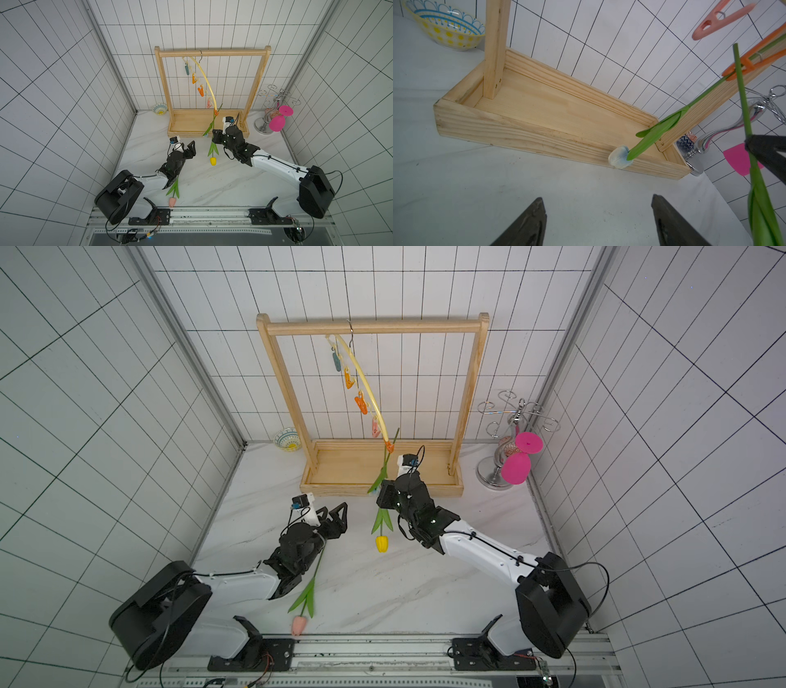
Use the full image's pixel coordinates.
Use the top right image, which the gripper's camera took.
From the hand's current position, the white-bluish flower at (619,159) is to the right.
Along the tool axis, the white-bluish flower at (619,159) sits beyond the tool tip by 5.2 inches.
